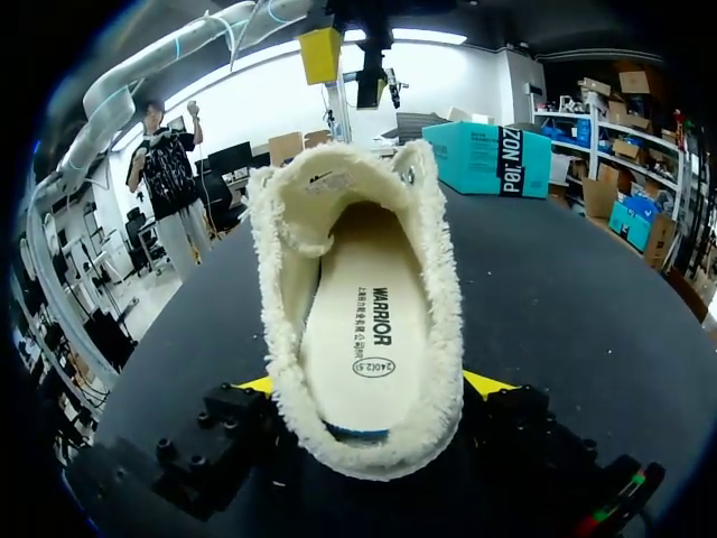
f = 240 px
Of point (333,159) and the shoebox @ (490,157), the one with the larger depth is the shoebox @ (490,157).
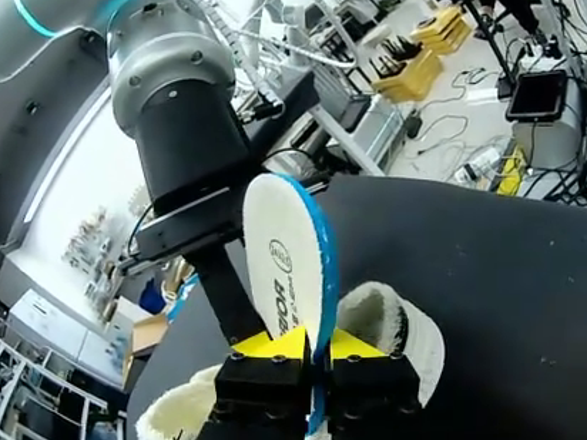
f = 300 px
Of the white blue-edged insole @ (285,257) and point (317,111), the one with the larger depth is point (317,111).
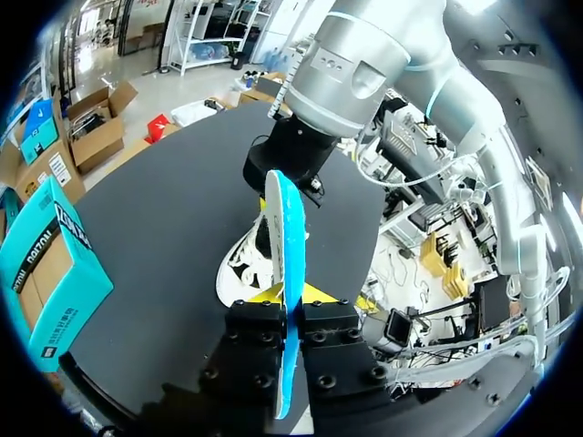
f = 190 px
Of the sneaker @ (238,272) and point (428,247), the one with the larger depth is point (428,247).
